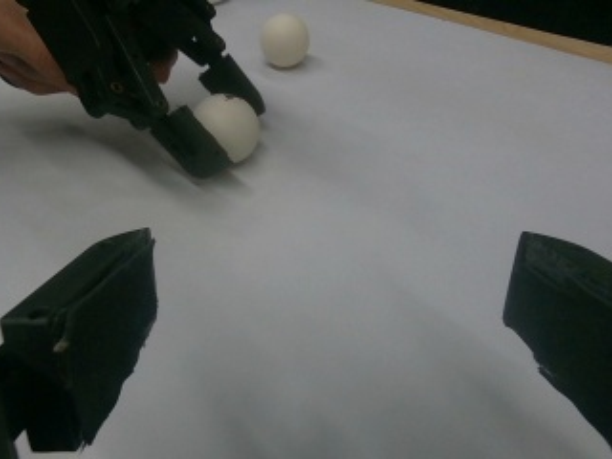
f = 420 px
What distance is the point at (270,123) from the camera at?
It's about 28.3 centimetres away.

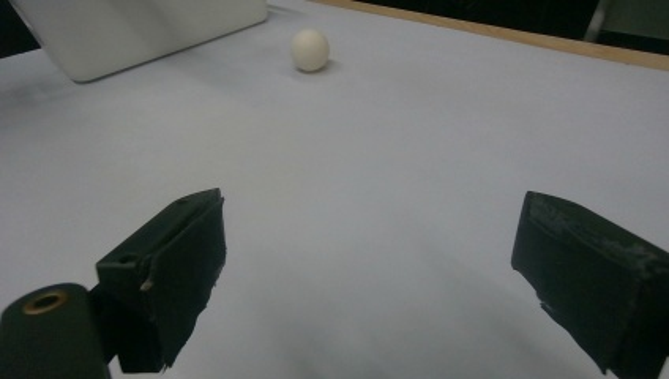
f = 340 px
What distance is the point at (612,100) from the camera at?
It's about 27.7 centimetres away.

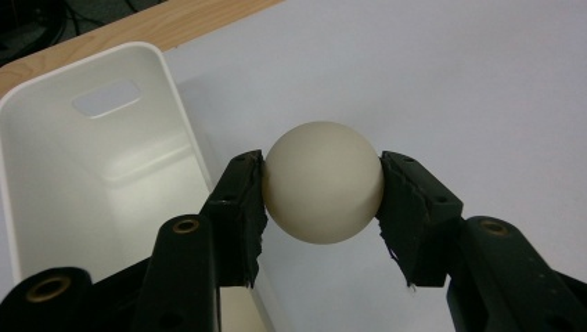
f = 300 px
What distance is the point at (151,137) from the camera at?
It's about 24.6 centimetres away.

